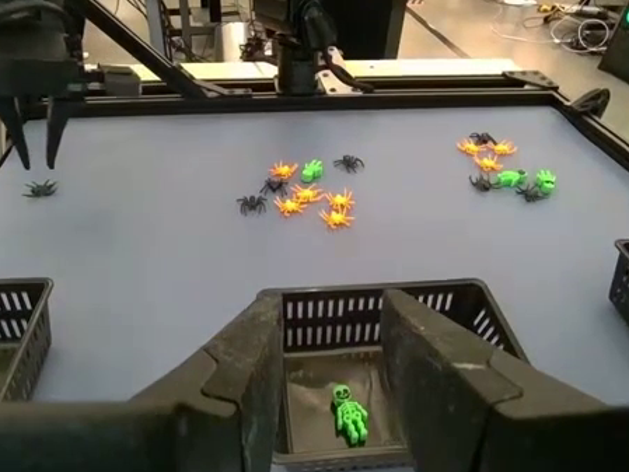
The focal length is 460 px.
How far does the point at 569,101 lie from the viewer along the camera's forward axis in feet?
2.092

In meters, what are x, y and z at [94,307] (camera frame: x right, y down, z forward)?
(-0.170, 0.055, 0.340)

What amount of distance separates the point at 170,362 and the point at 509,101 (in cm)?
57.7

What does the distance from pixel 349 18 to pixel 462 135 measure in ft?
6.520

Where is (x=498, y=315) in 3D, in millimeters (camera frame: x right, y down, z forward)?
(114, 50, 289)

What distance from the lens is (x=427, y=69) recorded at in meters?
0.723

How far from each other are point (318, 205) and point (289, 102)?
212 millimetres

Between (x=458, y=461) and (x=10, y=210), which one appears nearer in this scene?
(x=458, y=461)

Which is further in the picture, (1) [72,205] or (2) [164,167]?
(2) [164,167]

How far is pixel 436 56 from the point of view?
3103mm

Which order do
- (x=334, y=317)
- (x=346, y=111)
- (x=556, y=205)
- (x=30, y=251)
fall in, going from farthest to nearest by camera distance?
(x=346, y=111)
(x=556, y=205)
(x=30, y=251)
(x=334, y=317)

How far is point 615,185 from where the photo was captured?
513 mm

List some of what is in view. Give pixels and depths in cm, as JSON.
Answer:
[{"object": "spider", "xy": [41, 189], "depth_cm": 44.3}]

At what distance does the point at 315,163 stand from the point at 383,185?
0.077 m

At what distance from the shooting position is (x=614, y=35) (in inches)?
119.38

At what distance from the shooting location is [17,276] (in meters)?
0.358

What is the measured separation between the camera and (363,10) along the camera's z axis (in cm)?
228.9

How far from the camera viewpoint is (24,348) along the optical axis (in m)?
0.252
